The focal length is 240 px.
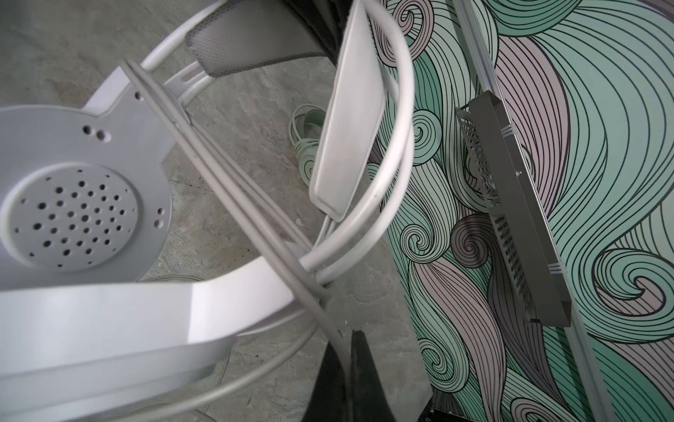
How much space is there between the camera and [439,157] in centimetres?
65.5

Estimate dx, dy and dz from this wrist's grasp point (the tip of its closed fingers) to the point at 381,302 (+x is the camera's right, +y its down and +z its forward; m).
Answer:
(0.098, 0.199, 0.572)

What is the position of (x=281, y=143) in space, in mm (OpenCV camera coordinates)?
(-157, -145, 572)

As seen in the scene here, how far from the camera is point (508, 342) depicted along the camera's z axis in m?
0.58

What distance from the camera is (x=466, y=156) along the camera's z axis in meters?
0.61

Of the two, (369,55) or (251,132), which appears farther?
(251,132)

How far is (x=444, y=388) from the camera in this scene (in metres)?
0.71

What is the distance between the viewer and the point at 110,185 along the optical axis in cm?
14.5

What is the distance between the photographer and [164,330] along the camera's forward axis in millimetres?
76

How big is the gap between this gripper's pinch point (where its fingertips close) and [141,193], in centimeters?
16.2

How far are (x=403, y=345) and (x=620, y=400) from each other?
1.406 feet

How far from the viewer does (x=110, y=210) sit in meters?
0.14

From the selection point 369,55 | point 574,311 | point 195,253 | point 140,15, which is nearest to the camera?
point 369,55

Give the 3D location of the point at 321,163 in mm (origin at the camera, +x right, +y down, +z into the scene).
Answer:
(-10, -16, 92)

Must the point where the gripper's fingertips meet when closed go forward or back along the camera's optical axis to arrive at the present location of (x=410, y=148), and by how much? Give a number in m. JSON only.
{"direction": "forward", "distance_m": 0.021}

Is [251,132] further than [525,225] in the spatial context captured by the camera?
Yes

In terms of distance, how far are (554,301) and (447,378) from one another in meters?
0.45

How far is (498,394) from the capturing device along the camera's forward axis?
0.61 metres

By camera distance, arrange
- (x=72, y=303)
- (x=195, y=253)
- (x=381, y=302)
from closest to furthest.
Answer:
1. (x=72, y=303)
2. (x=195, y=253)
3. (x=381, y=302)

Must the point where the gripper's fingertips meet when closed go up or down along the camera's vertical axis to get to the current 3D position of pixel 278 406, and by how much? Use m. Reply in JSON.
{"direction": "down", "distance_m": 0.276}

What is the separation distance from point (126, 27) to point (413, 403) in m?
1.00

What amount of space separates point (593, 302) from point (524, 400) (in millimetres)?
282

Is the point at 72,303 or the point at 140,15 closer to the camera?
the point at 72,303

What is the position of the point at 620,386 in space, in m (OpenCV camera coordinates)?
(0.521, 0.320, 0.450)

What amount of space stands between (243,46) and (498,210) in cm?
45.0

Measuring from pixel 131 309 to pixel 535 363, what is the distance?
29.69 inches

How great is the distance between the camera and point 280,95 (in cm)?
60.9
